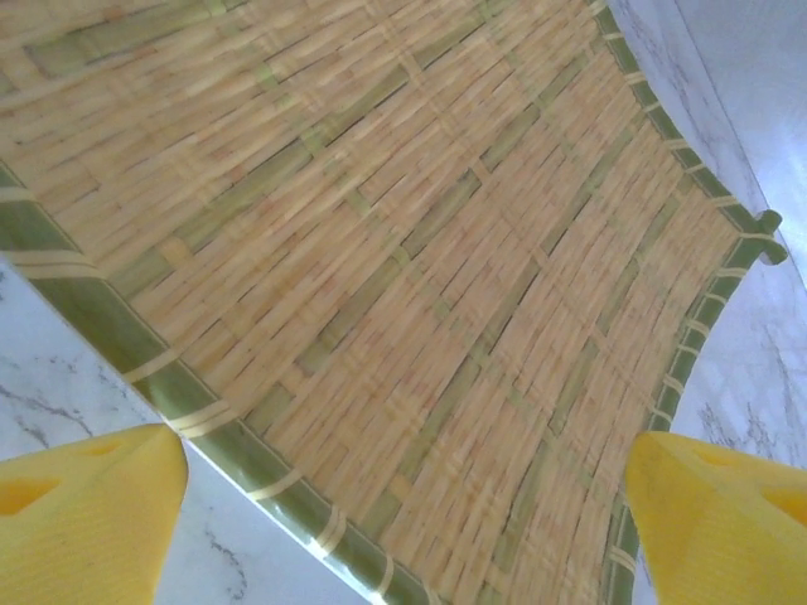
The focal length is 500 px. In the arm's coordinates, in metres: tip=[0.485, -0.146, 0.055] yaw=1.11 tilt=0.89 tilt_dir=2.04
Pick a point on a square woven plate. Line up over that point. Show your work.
Square woven plate: at (416, 252)
Where the gripper would land: (362, 444)
Gap right in the picture: about 0.017 m
Gap up in the picture: about 0.046 m
Picture right, in the arm's axes = (cos(yaw), sin(yaw)) = (cos(1.11), sin(1.11)) = (0.445, 0.896)
Picture up, in the arm's axes = (-sin(yaw), cos(yaw)) = (-0.896, 0.445)
Move = gap right * picture right + gap up * picture up = 0.017 * (0.445, 0.896) + 0.046 * (-0.896, 0.445) = (-0.034, 0.036) m
Target = tip + move = (0.485, -0.146) + (-0.034, 0.036) = (0.451, -0.110) m
Length of the move = sqrt((-0.034)^2 + 0.036^2) = 0.050 m
Lined up to begin with (within 0.02 m)? 0.050 >= 0.02, so no
